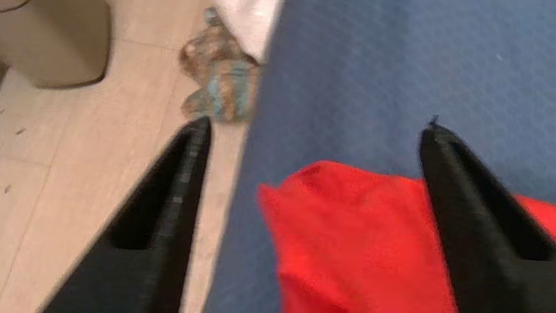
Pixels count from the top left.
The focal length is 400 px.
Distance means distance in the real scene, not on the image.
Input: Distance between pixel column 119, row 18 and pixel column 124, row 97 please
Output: 8.7in
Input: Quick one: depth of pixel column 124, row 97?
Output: 36.8in
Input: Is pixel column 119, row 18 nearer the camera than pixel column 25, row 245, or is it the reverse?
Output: Pixel column 25, row 245
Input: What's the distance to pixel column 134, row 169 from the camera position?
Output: 34.8in
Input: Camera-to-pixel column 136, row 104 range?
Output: 36.6in
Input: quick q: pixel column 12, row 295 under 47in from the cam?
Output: Yes
